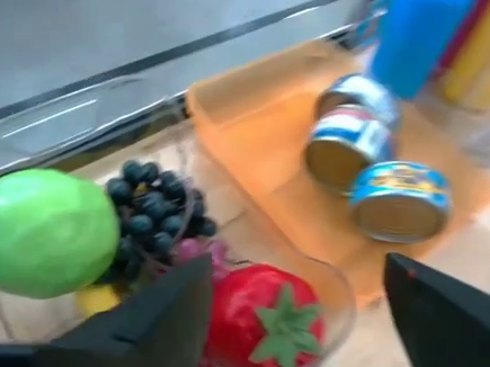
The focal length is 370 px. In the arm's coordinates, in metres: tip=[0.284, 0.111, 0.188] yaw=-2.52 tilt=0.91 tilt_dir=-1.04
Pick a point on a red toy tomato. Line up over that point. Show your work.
Red toy tomato: pixel (267, 319)
Where the gripper would land: (269, 333)
Offset right in the image ≈ -0.002 m
Offset up in the image ≈ 0.006 m
Image right, in the arm's axes = (cos(yaw), sin(yaw)) = (cos(-2.52), sin(-2.52)) = (-0.813, -0.582)
Image up, in the arm's axes = (-sin(yaw), cos(yaw)) = (0.582, -0.813)
Move = offset right * image right + offset up * image up = -0.002 * (-0.813, -0.582) + 0.006 * (0.582, -0.813) = (0.005, -0.004) m
Goal = tip + move = (0.284, 0.111) + (0.005, -0.004) = (0.289, 0.107) m
Length of the move = sqrt(0.005^2 + (-0.004)^2) = 0.006 m
Lined up already (within 0.02 m)? 0.006 < 0.02, so yes
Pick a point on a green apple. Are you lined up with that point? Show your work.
Green apple: pixel (49, 211)
Where the gripper would land: (269, 333)
Offset right in the image ≈ -0.124 m
Offset up in the image ≈ 0.062 m
Image right, in the arm's axes = (cos(yaw), sin(yaw)) = (cos(-2.52), sin(-2.52)) = (-0.813, -0.582)
Image up, in the arm's axes = (-sin(yaw), cos(yaw)) = (0.582, -0.813)
Move = offset right * image right + offset up * image up = -0.124 * (-0.813, -0.582) + 0.062 * (0.582, -0.813) = (0.137, 0.022) m
Goal = tip + move = (0.284, 0.111) + (0.137, 0.022) = (0.421, 0.133) m
Length of the move = sqrt(0.137^2 + 0.022^2) = 0.139 m
Lined up (within 0.02 m)? 0.139 >= 0.02, so no
